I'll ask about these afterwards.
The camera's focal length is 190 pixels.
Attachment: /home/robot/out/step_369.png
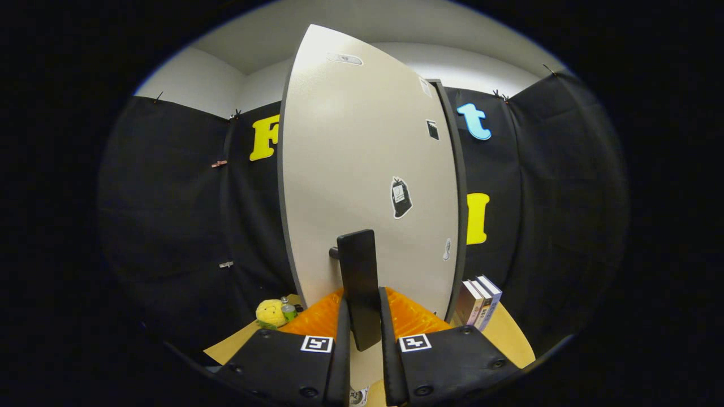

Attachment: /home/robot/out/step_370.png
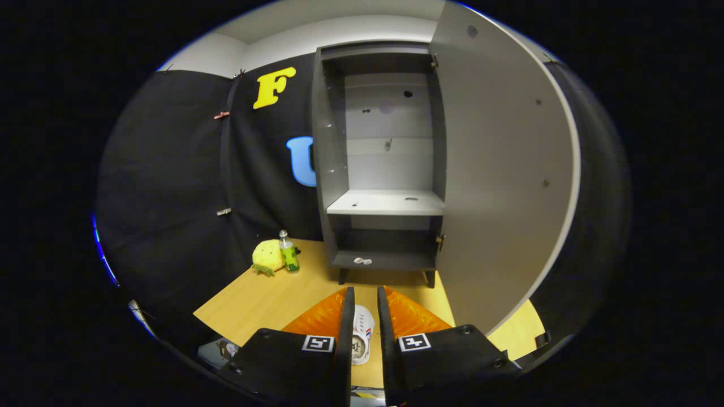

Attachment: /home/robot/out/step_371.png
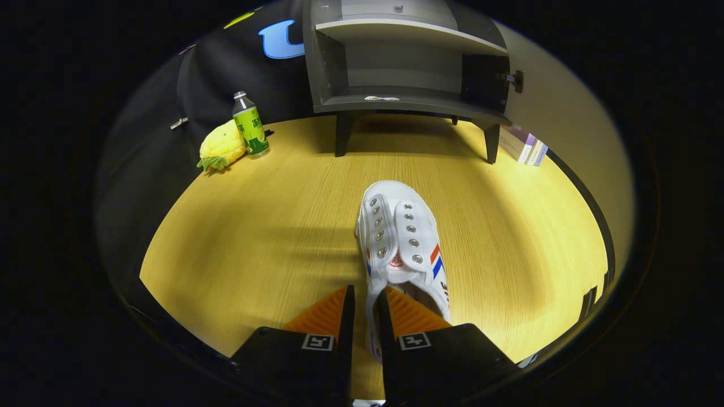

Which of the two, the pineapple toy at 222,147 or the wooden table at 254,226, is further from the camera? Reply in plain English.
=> Comparing the wooden table at 254,226 and the pineapple toy at 222,147, the more distant object is the pineapple toy.
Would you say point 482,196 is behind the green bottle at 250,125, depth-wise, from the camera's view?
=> No
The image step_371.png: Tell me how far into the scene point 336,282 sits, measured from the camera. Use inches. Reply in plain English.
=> Point 336,282 has a depth from the camera of 7.4 inches.
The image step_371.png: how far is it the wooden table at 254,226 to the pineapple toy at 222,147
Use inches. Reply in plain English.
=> The segment joining the wooden table at 254,226 and the pineapple toy at 222,147 has a length of 11.2 inches.
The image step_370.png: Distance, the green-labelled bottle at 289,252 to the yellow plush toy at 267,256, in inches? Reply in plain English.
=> The direct distance between the green-labelled bottle at 289,252 and the yellow plush toy at 267,256 works out to 4.2 inches.
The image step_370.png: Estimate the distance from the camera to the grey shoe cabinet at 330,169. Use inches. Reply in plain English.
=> The distance from the camera to the grey shoe cabinet at 330,169 is 21.2 inches.
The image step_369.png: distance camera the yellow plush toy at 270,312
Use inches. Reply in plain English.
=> The yellow plush toy at 270,312 appears at a camera distance of 22.6 inches.
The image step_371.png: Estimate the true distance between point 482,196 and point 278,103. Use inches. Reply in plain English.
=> The direct distance between point 482,196 and point 278,103 works out to 27.8 inches.
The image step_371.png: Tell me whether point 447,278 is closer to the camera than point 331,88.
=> Yes
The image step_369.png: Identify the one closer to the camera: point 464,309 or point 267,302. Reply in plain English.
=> Comparing point 464,309 and point 267,302, the smaller distance from the camera belongs to point 464,309.
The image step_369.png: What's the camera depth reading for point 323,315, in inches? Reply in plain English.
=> From the lens, point 323,315 is about 3.9 inches away.
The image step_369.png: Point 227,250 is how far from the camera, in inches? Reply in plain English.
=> From the lens, point 227,250 is about 32.3 inches away.
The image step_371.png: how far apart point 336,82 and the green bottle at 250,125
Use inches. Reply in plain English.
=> The direct distance between point 336,82 and the green bottle at 250,125 works out to 8.6 inches.
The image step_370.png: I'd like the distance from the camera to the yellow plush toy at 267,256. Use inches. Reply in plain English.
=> The yellow plush toy at 267,256 is at a depth of 25.5 inches.
